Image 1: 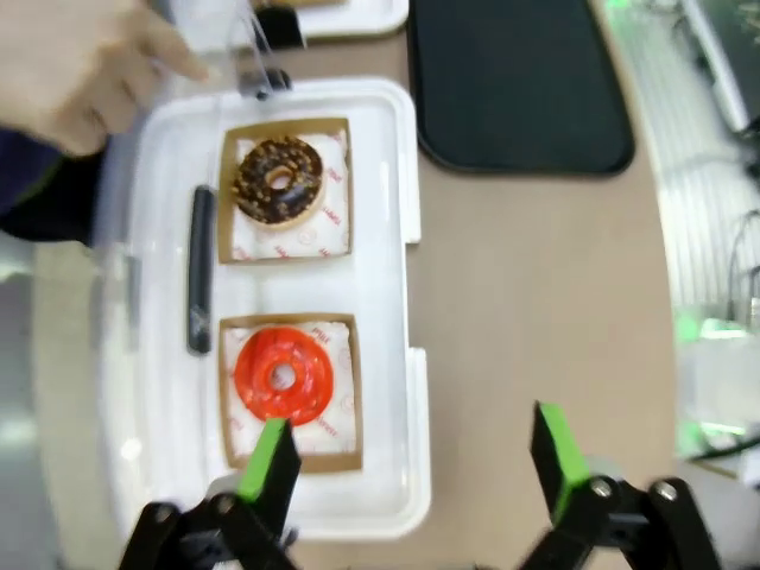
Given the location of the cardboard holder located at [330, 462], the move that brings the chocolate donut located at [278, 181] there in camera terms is 2.2in right, 10.7in down and 1.4in back.
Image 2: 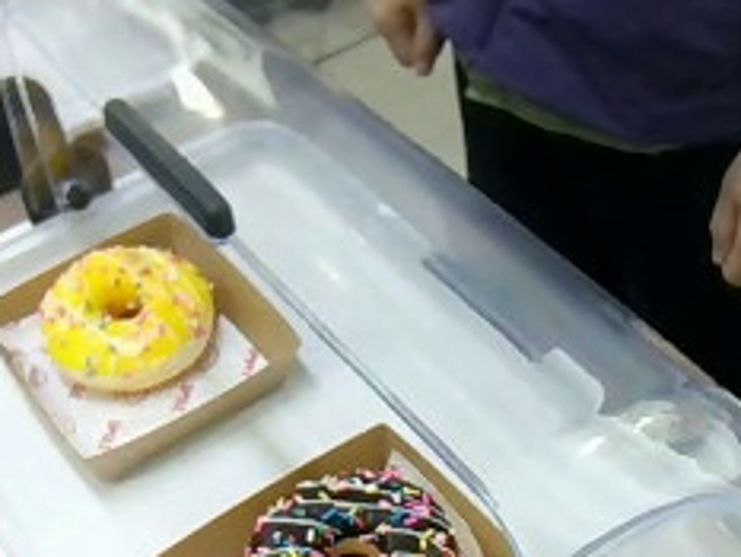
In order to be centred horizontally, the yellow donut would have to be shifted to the right.
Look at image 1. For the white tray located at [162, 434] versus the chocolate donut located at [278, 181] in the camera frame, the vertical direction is down.
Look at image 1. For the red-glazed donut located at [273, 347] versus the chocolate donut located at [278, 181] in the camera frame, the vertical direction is down.
